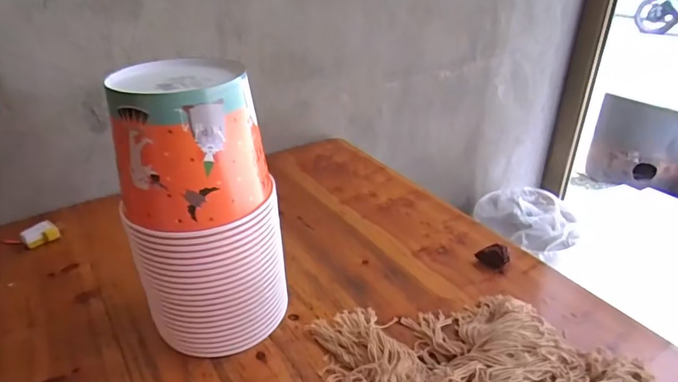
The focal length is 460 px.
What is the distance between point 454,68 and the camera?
1161mm

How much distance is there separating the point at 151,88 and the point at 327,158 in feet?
1.724

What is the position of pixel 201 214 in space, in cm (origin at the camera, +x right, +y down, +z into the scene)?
(-13.0, 2.2, 43.4)

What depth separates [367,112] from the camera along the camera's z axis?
105.1 centimetres

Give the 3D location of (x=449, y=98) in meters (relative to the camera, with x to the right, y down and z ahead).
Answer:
(0.288, -0.241, 1.191)

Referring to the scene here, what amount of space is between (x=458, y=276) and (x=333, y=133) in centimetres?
50.3

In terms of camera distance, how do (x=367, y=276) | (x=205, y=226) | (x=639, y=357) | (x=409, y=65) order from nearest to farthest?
(x=205, y=226) → (x=639, y=357) → (x=367, y=276) → (x=409, y=65)

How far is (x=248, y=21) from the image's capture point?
83.5cm

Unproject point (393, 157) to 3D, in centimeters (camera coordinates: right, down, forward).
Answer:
(14.2, -8.6, 118.1)

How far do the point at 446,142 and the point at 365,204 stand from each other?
0.559 meters

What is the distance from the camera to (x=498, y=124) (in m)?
1.355

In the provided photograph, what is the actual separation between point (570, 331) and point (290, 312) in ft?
1.134

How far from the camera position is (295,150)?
974mm

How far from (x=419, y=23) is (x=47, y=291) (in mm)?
896

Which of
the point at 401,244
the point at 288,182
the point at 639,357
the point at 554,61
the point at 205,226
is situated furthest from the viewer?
the point at 554,61

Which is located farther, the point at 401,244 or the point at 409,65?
the point at 409,65

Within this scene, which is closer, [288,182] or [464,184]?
[288,182]

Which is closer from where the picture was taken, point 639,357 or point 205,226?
point 205,226

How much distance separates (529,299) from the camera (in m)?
0.603

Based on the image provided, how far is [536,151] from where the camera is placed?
5.026 feet

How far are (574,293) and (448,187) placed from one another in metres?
0.793

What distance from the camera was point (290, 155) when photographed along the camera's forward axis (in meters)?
0.955

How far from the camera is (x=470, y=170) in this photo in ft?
4.523
